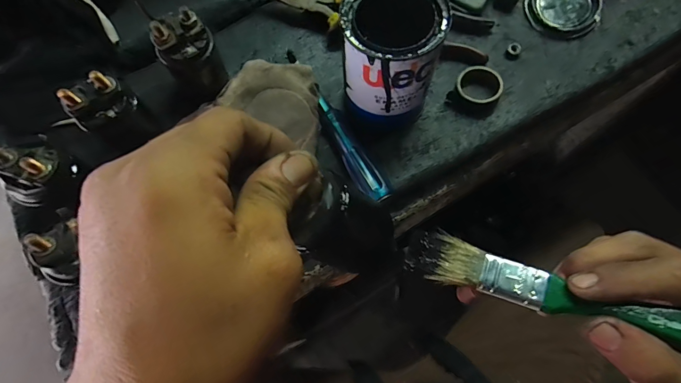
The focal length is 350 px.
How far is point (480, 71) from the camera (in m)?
0.34
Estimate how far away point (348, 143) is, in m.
0.32
